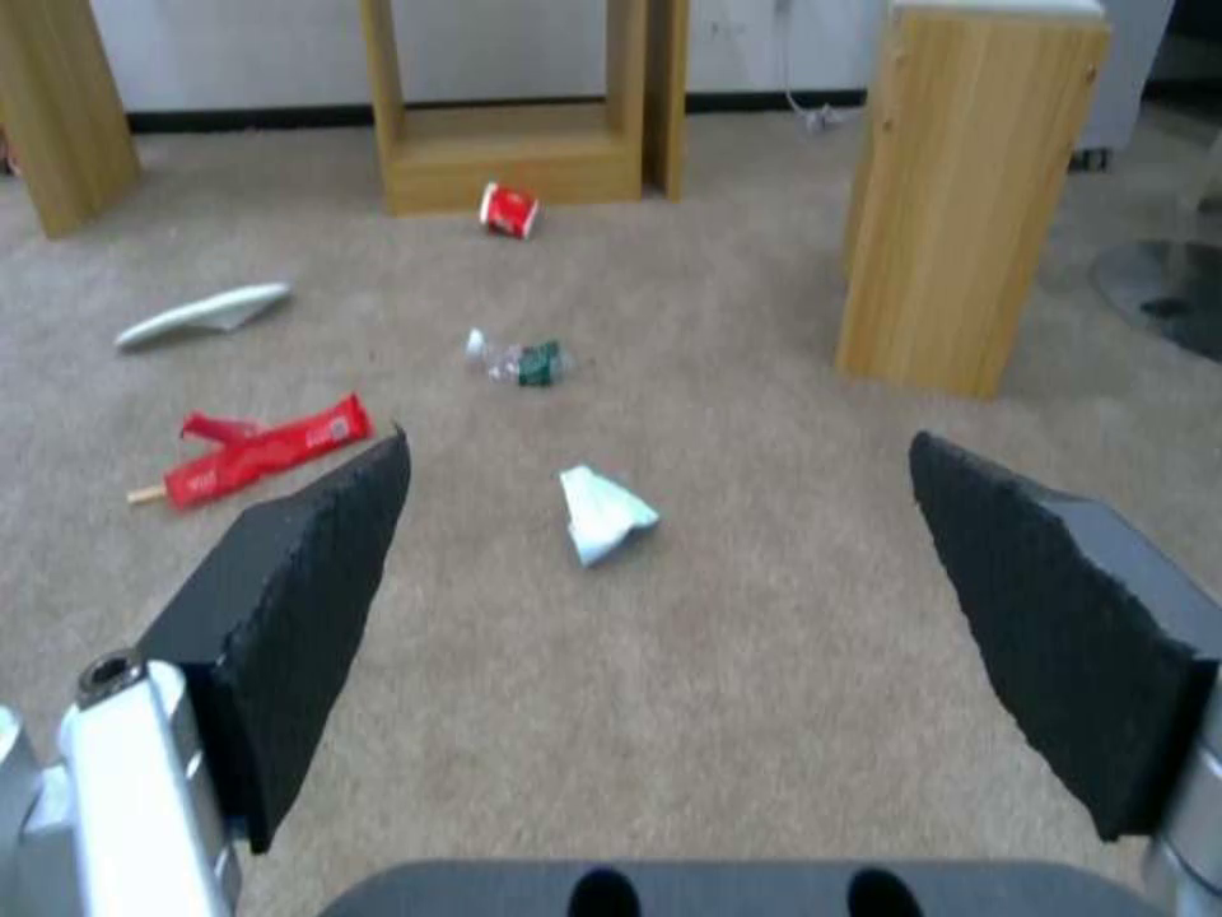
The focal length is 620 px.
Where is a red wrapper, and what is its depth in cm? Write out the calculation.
Pixel: (507, 212)
Edges: (481, 203), (535, 221)
Size in the image = √((535 - 481)² + (221 - 203)²) = 57 px
Physical size ≈ 11.9 cm
Depth = focal length · physical size / size in the image = 620 · 11.9 / 57 = 129.4 cm
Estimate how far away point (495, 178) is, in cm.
140.2
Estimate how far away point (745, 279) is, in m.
1.204
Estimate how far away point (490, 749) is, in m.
0.555
